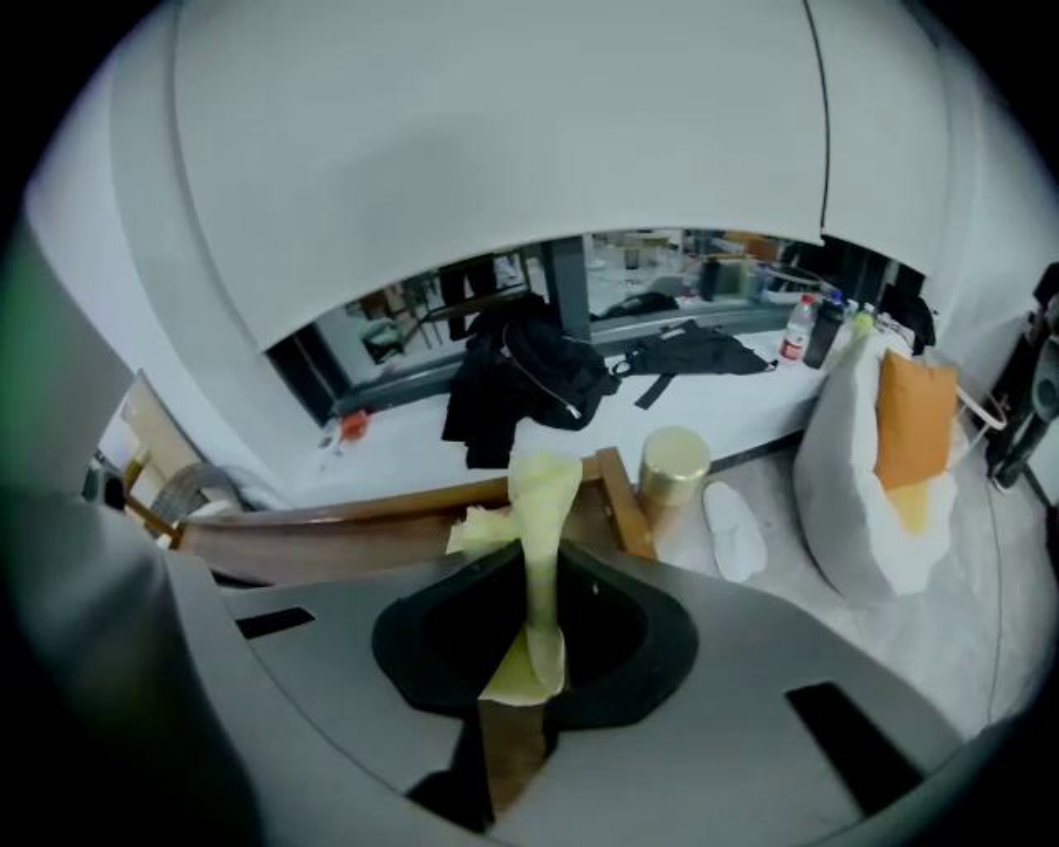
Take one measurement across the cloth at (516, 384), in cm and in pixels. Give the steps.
Real span ~ 35.4 cm
Opposite edges: (461, 441), (565, 336)
Span in pixels = sqrt((565 - 461)**2 + (441 - 336)**2) = 148 px
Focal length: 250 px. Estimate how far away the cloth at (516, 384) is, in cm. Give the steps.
Distance = focal length * real span / span in pixels = 250 * 35.4 / 148 = 59.8 cm
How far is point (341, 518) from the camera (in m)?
0.131
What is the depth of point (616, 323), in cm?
78.1
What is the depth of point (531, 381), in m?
0.575
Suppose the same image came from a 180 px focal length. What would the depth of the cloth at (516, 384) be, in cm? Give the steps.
Distance = focal length * real span / span in pixels = 180 * 35.4 / 148 = 43.1 cm
